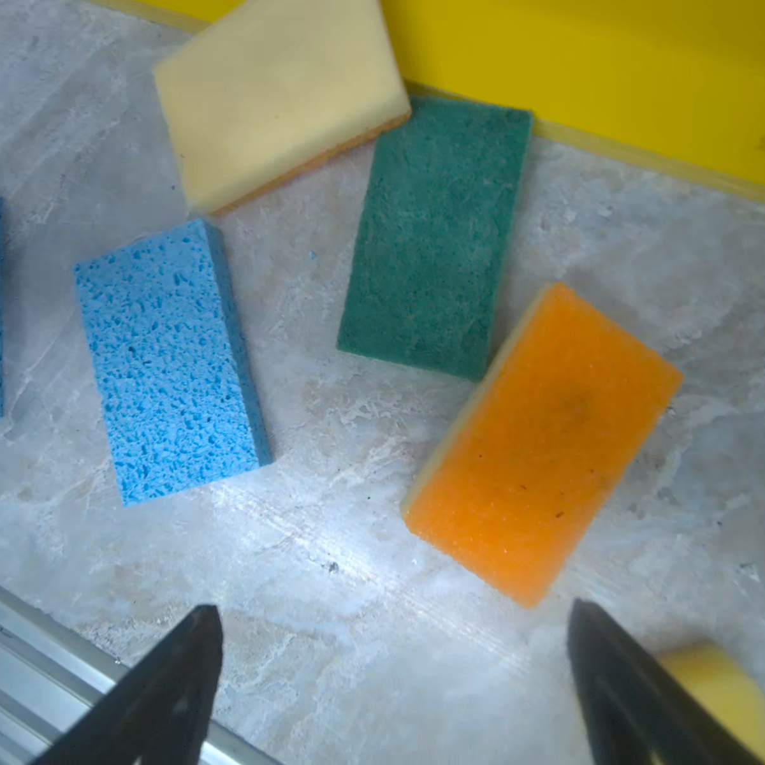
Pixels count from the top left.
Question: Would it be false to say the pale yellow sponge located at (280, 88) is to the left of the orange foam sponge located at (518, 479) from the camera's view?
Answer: no

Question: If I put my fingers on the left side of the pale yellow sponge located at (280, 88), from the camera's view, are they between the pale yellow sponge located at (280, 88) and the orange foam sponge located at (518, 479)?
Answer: no

